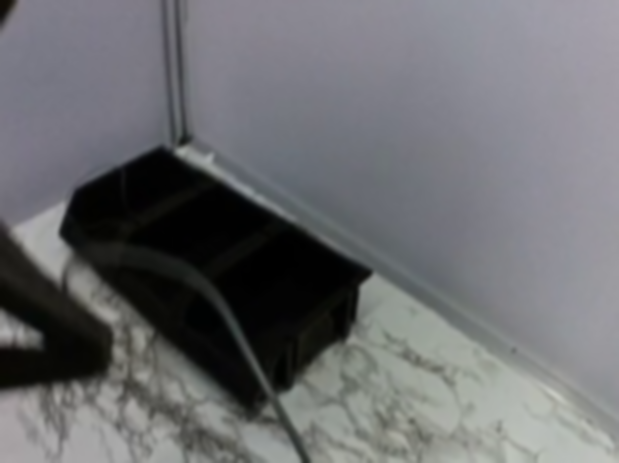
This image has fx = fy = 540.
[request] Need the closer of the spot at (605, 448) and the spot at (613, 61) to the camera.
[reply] the spot at (613, 61)
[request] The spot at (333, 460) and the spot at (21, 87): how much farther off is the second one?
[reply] 22.4 cm
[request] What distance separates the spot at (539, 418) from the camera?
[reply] 50.1 cm
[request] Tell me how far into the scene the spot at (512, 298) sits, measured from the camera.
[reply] 56.3 cm
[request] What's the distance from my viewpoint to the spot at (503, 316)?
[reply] 58.2 cm
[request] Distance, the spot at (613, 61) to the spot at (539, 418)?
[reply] 35.7 cm
